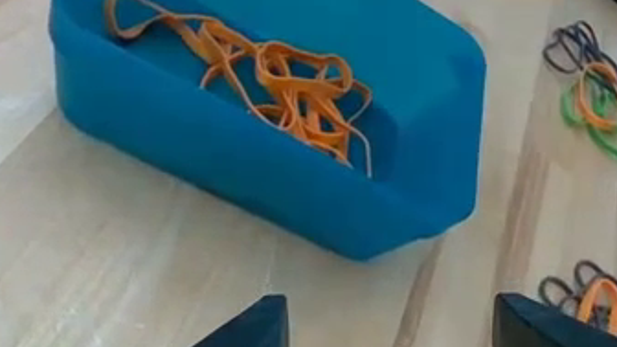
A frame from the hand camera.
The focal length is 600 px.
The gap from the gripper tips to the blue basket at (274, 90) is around 20.8 cm.
